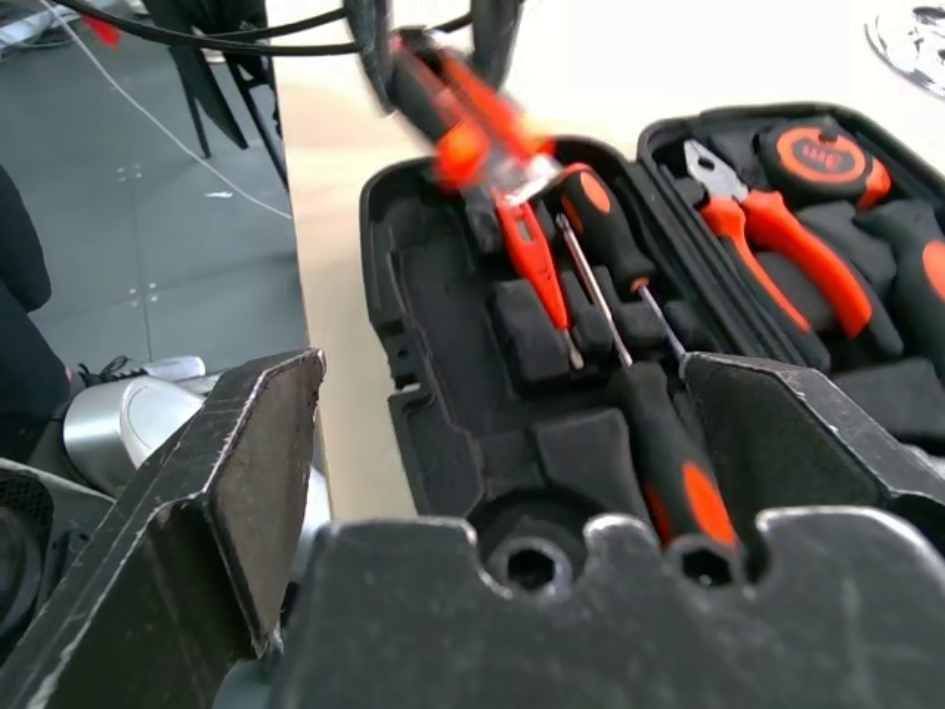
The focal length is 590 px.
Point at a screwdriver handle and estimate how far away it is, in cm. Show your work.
Pixel: (592, 210)
Edges: (581, 239), (625, 215)
Apparent size = sqrt((625 - 581)^2 + (239 - 215)^2) = 50 px
True size: about 2.3 cm
Distance from the camera = focal length * true size / apparent size = 590 * 2.3 / 50 = 27.1 cm
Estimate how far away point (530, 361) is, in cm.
23.5
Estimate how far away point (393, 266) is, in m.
0.265
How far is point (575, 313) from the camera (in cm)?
24.9
